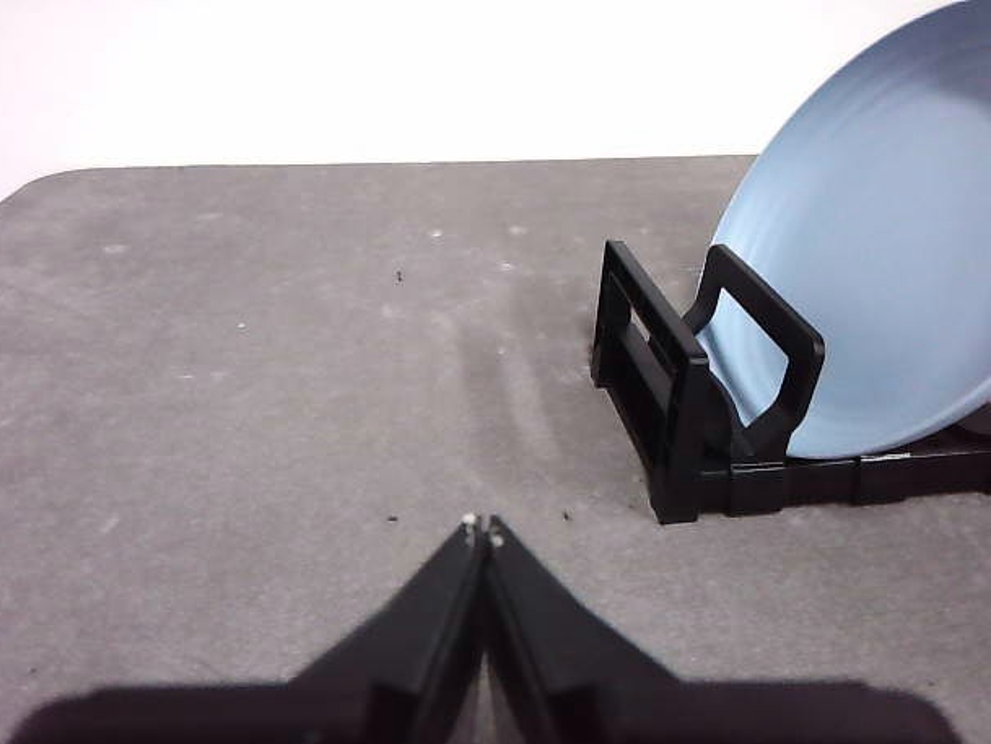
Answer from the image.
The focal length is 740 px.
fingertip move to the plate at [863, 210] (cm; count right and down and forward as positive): [+18, -3, +24]
